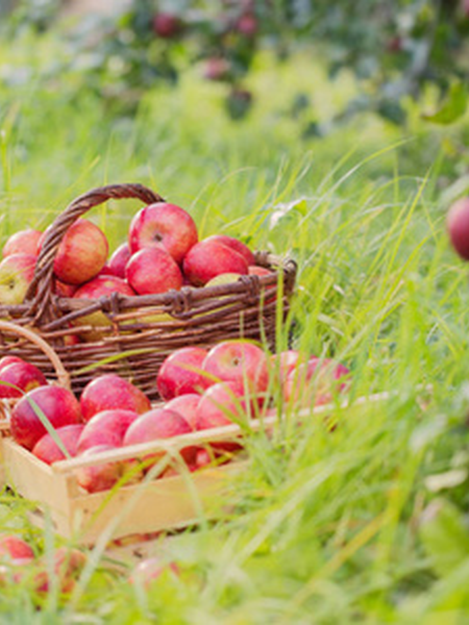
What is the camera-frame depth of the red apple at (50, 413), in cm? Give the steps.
Edge pixels: (11, 432), (76, 398)
Actual size parallel to the image plane ≈ 8.2 cm
Apparent size = √((76 - 11)² + (432 - 398)²) = 73 px
Focal length ≈ 2420 px
Depth = focal length × actual size / apparent size = 2420 × 8.2 / 73 = 271.8 cm
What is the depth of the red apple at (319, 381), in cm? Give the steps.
Edge pixels: (284, 381), (346, 381)
Actual size parallel to the image plane ≈ 6.7 cm
Apparent size = 346 - 284 = 62 px
Depth = focal length × actual size / apparent size = 2420 × 6.7 / 62 = 261.5 cm
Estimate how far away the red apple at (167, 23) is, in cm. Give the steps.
Edge pixels: (152, 25), (183, 25)
Actual size parallel to the image plane ≈ 5.6 cm
Apparent size = 183 - 152 = 31 px
Depth = focal length × actual size / apparent size = 2420 × 5.6 / 31 = 437.2 cm
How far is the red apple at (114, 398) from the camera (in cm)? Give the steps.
Edge pixels: (80, 406), (147, 398)
Actual size parallel to the image plane ≈ 7.6 cm
Apparent size = √((147 - 80)² + (406 - 398)²) = 67 px
Depth = focal length × actual size / apparent size = 2420 × 7.6 / 67 = 274.5 cm
